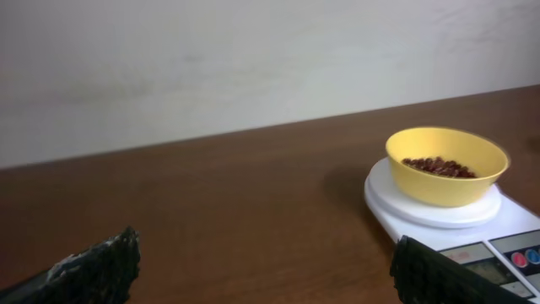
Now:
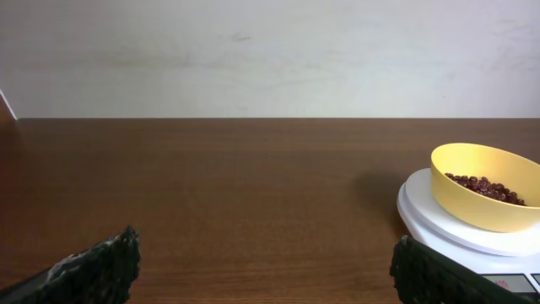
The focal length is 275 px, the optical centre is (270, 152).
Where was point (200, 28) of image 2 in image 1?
[150, 53]
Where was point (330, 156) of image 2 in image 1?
[297, 160]
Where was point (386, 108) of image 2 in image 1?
[346, 105]
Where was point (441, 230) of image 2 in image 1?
[407, 214]
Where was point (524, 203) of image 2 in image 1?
[474, 175]
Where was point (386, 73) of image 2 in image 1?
[339, 71]
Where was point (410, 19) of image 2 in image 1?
[352, 18]
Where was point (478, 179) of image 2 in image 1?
[433, 159]
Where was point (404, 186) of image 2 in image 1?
[368, 178]
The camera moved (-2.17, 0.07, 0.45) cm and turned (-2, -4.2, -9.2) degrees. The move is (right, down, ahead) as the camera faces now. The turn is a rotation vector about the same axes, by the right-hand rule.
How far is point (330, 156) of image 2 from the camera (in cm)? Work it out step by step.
In image 1: (297, 160)
Lens distortion: small
With the camera's turn undone = (297, 160) rotated by (2, 4.2, 9.2) degrees = (317, 156)
Parallax in x = 317 - 330 = -13 px
Pixels from centre = 317 - 270 = 47 px
Depth = (focal length * move right - pixels from centre * move ahead) / parallax = (275 * (-2.17) - 47 * 0.45) / (-13) = (-596.75 - 21.15) / (-13) = -617.9 / (-13) = 47.5 cm
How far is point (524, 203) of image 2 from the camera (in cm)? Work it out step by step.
In image 1: (474, 175)
Lens distortion: small
With the camera's turn undone = (474, 175) rotated by (2, 4.2, 9.2) degrees = (500, 202)
Parallax in x = 500 - 524 = -24 px
Pixels from centre = 500 - 270 = 230 px
Depth = (focal length * move right - pixels from centre * move ahead) / parallax = (275 * (-2.17) - 230 * 0.45) / (-24) = (-596.75 - 103.5) / (-24) = -700.25 / (-24) = 29.2 cm
